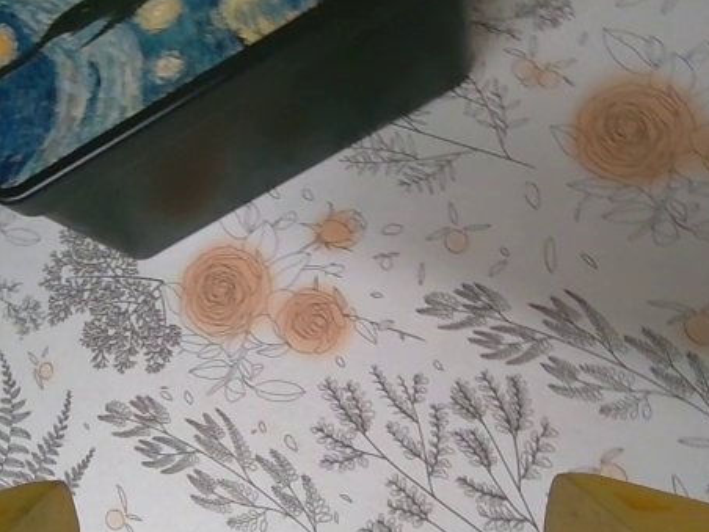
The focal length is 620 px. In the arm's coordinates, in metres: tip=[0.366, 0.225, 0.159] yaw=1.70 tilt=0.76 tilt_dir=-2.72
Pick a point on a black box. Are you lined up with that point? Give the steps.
Black box: at (287, 77)
Where the gripper would land if lowered straight down: (409, 473)
Offset right in the image ≈ -0.023 m
Offset up in the image ≈ 0.123 m
Image right, in the arm's axes = (cos(yaw), sin(yaw)) = (cos(1.70), sin(1.70)) = (-0.129, 0.992)
Image up, in the arm's axes = (-sin(yaw), cos(yaw)) = (-0.992, -0.129)
Move = offset right × image right + offset up × image up = -0.023 × (-0.129, 0.992) + 0.123 × (-0.992, -0.129) = (-0.119, -0.039) m
New position = tip + move = (0.366, 0.225) + (-0.119, -0.039) = (0.247, 0.186) m
Distance to move = √((-0.119)² + (-0.039)²) = 0.125 m
Lined up (within 0.02 m)? 0.125 ≥ 0.02, so no
